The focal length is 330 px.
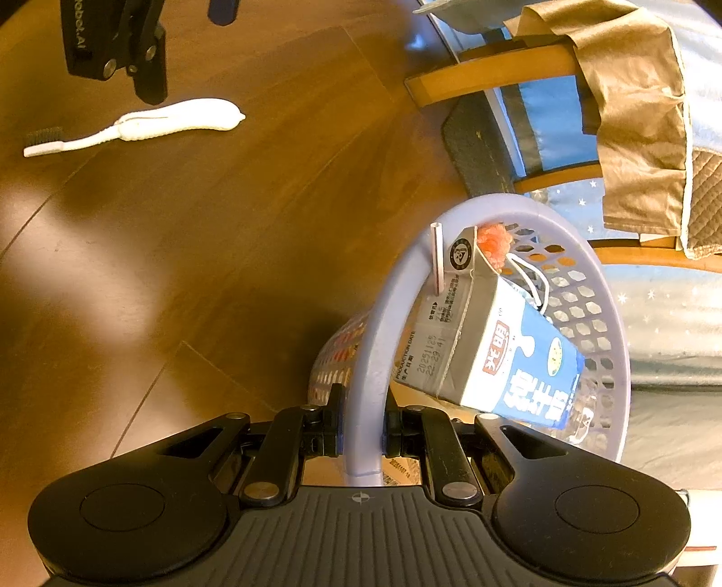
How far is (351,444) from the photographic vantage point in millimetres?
90

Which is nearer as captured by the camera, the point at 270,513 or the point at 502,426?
the point at 270,513

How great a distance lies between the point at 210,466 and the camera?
0.203 feet

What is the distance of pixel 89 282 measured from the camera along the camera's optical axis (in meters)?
0.160

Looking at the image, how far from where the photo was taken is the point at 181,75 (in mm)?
185

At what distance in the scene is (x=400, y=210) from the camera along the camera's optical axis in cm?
40.5

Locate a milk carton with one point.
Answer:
[497,357]

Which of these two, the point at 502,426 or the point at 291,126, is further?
the point at 291,126

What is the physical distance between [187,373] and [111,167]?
158mm

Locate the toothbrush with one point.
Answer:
(149, 124)

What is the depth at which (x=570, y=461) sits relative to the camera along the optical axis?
0.196 feet

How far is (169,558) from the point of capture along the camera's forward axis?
0.034 meters

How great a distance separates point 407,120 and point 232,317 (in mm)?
367

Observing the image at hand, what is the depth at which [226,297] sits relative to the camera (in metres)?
0.240

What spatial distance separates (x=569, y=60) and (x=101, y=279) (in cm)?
52.6

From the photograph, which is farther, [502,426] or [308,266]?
[308,266]

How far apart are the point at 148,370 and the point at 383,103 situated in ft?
1.324

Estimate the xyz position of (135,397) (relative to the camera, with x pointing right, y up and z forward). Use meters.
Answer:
(-0.157, -0.060, 0.185)

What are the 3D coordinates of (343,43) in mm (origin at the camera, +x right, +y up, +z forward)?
(-22, 331, 314)
